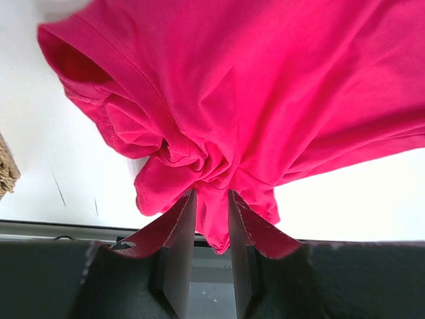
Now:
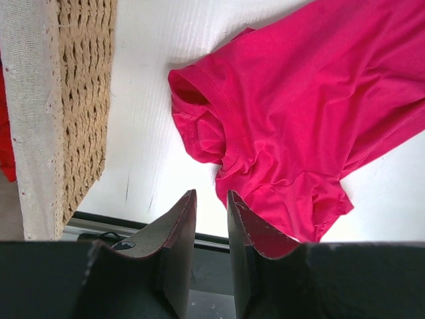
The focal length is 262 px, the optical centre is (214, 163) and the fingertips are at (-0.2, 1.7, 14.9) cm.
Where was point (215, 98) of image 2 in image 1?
[120, 70]
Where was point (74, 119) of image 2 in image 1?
out of view
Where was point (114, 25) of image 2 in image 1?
out of view
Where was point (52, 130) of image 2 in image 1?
out of view
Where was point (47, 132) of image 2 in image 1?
out of view
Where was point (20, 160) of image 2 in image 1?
out of view
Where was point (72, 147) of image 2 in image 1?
out of view
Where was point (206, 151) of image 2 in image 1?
[133, 144]
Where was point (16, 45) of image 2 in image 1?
out of view
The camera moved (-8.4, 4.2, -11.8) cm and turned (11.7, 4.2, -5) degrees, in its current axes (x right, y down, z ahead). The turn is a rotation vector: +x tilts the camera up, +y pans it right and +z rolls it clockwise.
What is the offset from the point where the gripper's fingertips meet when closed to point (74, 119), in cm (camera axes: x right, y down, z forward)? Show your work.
In image 1: out of view, so can't triangulate
Estimated depth ≈ 24.8 cm
Right of the camera ≈ -13.4 cm
Down from the camera ≈ -4.2 cm
From the fingertips = (right, down, depth) - fingertips = (-13.4, -4.2, 24.8) - (-0.2, 1.7, 14.9) = (-13.2, -5.9, 9.9) cm
Between the fingers? no
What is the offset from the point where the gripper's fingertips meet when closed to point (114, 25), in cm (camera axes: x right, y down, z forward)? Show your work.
In image 1: out of view, so can't triangulate
Estimated depth ≈ 29.2 cm
Right of the camera ≈ -11.3 cm
Down from the camera ≈ -15.6 cm
From the fingertips = (right, down, depth) - fingertips = (-11.3, -15.6, 29.2) - (-0.2, 1.7, 14.9) = (-11.1, -17.3, 14.3) cm
Between the fingers? no
